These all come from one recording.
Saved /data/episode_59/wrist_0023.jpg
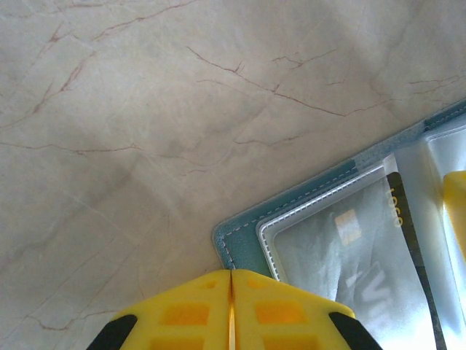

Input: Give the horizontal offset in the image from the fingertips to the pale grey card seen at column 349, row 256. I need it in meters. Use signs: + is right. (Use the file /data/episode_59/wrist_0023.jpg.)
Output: 0.043
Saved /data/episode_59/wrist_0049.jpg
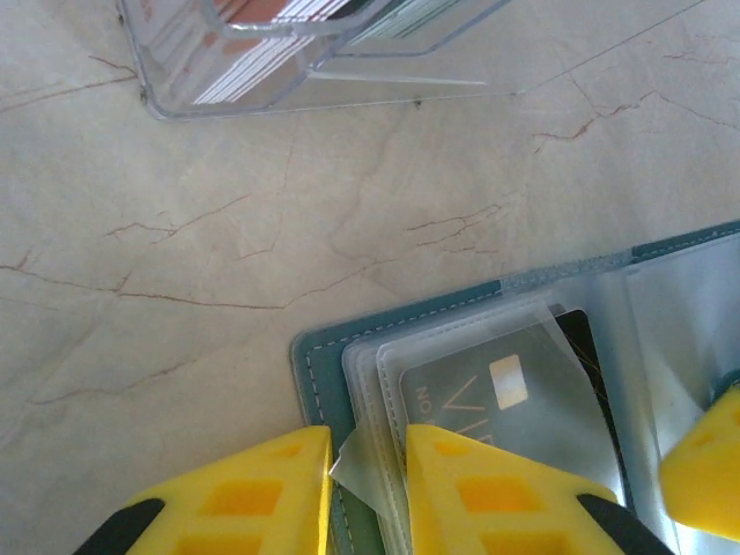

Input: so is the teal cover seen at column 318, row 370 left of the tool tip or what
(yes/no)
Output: yes
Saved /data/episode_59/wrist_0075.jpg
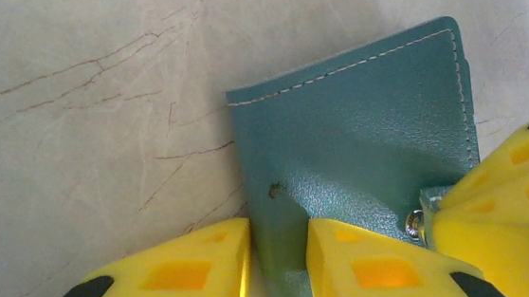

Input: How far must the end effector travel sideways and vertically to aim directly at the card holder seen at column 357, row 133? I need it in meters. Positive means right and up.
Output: 0.020, 0.023
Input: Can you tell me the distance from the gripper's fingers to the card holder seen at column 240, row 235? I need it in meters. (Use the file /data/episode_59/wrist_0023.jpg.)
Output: 0.016
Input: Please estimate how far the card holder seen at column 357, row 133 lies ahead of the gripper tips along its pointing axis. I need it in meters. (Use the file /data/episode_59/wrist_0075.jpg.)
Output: 0.012
